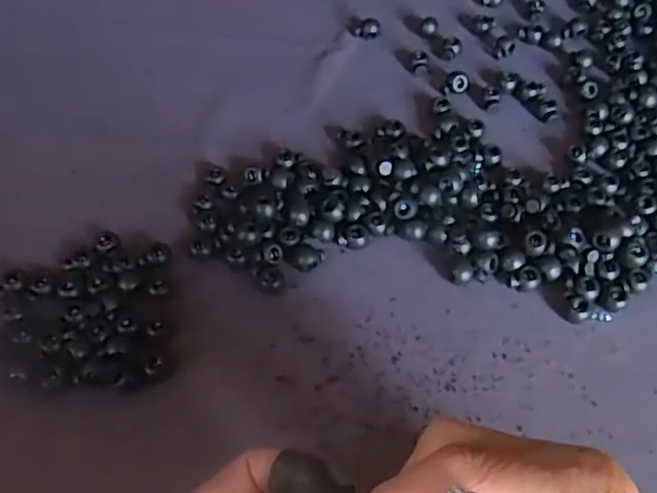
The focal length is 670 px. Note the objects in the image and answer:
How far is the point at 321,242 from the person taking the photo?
0.395 metres

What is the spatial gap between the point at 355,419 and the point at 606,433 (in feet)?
0.430

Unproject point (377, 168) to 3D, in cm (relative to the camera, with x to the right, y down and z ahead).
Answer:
(3.0, -4.8, 41.3)

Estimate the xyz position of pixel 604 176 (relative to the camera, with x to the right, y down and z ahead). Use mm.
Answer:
(177, -45, 437)

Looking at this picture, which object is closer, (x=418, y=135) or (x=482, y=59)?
(x=418, y=135)

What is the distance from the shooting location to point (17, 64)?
485 millimetres

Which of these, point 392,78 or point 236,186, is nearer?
point 236,186

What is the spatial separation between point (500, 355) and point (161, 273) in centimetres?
19.5

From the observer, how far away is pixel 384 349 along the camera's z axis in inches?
14.46

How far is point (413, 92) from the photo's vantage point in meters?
0.481

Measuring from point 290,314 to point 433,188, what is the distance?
0.117m

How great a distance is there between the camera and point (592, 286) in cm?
38.7

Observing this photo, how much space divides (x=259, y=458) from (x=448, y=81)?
1.074 ft

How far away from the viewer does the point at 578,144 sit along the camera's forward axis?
1.511 feet

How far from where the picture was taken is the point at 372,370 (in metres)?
0.360

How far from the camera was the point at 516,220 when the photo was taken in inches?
16.26

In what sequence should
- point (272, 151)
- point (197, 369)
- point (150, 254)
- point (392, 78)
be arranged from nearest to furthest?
point (197, 369), point (150, 254), point (272, 151), point (392, 78)

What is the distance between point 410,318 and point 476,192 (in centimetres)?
9.7

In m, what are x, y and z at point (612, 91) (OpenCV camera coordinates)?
(0.199, -0.109, 0.478)

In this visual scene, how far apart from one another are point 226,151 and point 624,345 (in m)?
0.270

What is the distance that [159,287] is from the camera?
37.0 cm

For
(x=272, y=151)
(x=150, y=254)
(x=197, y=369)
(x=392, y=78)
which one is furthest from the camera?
(x=392, y=78)
